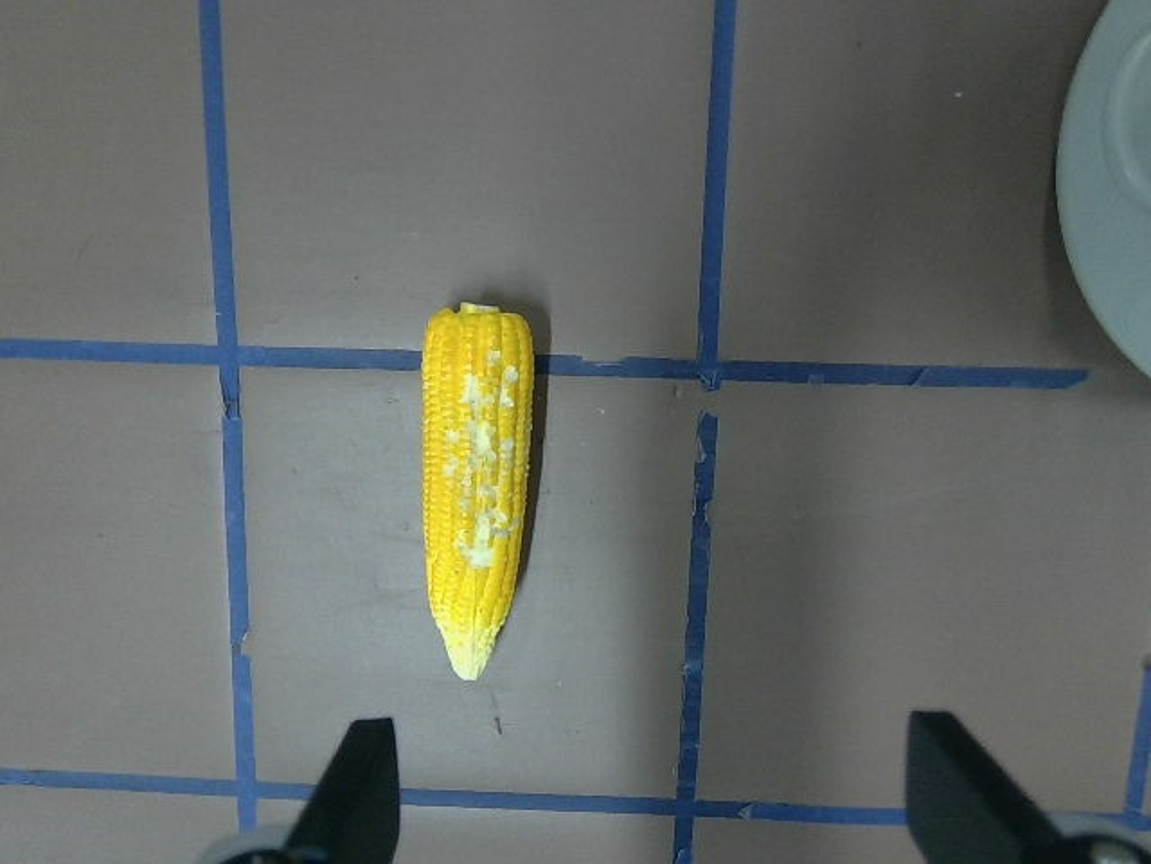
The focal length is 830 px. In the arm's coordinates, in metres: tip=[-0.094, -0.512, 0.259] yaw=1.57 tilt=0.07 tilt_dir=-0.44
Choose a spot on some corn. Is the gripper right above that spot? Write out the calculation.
Corn: at (477, 346)
Spot straight below the gripper: (621, 461)
Gap right in the picture ≈ -0.064 m
Gap up in the picture ≈ 0.061 m
Picture right, in the arm's axes = (cos(yaw), sin(yaw)) = (cos(1.57), sin(1.57)) = (0.001, 1.000)
Picture up, in the arm's axes = (-sin(yaw), cos(yaw)) = (-1.000, 0.001)
Move = gap right * picture right + gap up * picture up = -0.064 * (0.001, 1.000) + 0.061 * (-1.000, 0.001) = (-0.061, -0.064) m
Goal = tip + move = (-0.094, -0.512) + (-0.061, -0.064) = (-0.155, -0.576) m
Distance to move = sqrt((-0.061)^2 + (-0.064)^2) = 0.088 m
Lined up (within 0.02 m)? 0.088 >= 0.02, so no
